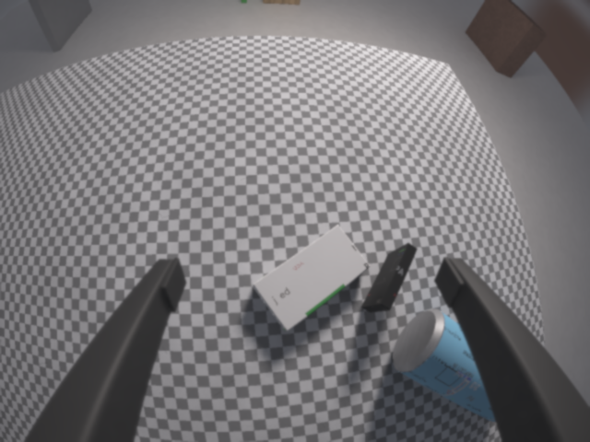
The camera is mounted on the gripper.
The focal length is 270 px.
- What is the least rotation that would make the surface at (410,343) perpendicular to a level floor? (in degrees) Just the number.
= 0
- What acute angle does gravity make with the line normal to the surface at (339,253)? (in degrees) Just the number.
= 0
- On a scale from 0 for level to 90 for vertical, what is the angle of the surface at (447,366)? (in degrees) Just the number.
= 23
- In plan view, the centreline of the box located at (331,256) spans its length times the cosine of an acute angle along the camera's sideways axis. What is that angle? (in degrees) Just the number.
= 37
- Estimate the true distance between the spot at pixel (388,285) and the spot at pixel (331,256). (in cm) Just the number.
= 5
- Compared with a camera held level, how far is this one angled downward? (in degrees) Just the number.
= 68
